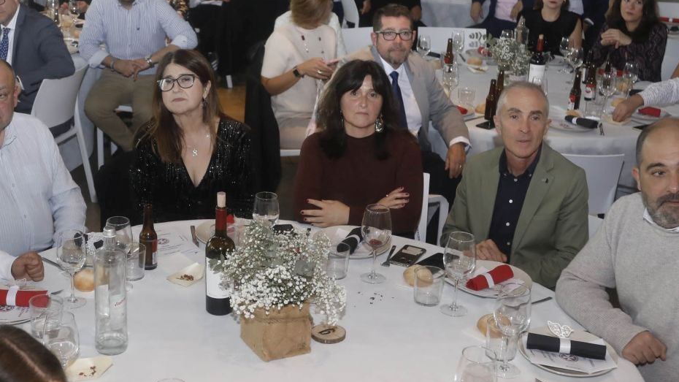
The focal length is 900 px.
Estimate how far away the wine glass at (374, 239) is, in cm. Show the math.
Opposite edges: (376, 203), (376, 284)
Actual span ≈ 25.0 cm
Apparent span = 284 − 203 = 81 px
Depth = focal length × actual span / apparent span = 900 × 25.0 / 81 = 277.8 cm
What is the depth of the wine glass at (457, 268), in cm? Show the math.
Opposite edges: (461, 231), (455, 316)
Actual span ≈ 24.0 cm
Apparent span = √((461 − 455)² + (316 − 231)²) = 85 px
Depth = focal length × actual span / apparent span = 900 × 24.0 / 85 = 254.1 cm
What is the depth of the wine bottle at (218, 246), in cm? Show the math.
Opposite edges: (220, 192), (220, 315)
Actual span ≈ 34.3 cm
Apparent span = 315 − 192 = 123 px
Depth = focal length × actual span / apparent span = 900 × 34.3 / 123 = 251.0 cm
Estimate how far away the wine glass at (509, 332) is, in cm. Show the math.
Opposite edges: (522, 281), (498, 371)
Actual span ≈ 23.5 cm
Apparent span = √((522 − 498)² + (371 − 281)²) = 93 px
Depth = focal length × actual span / apparent span = 900 × 23.5 / 93 = 227.4 cm
